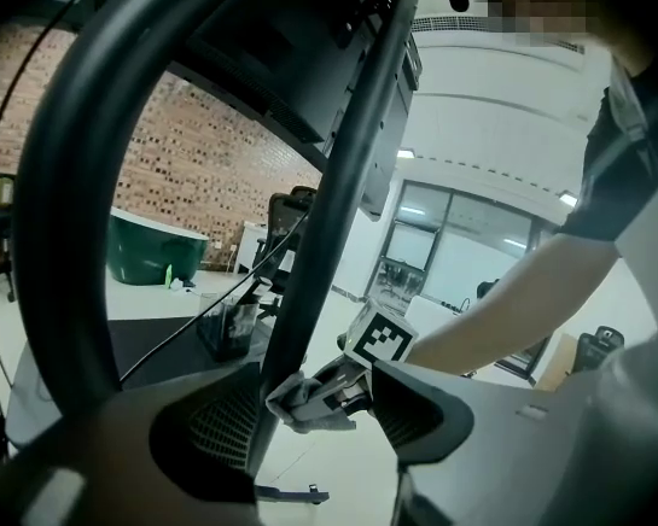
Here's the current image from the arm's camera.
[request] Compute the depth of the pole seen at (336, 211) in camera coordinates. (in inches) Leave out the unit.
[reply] 8
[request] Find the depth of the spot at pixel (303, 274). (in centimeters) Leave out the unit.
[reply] 20
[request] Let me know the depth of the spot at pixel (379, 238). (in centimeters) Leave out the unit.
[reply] 353
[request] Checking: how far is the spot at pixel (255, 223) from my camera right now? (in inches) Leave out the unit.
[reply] 112
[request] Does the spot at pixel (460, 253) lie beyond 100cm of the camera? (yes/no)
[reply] Yes
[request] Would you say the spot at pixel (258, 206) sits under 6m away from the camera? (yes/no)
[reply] Yes
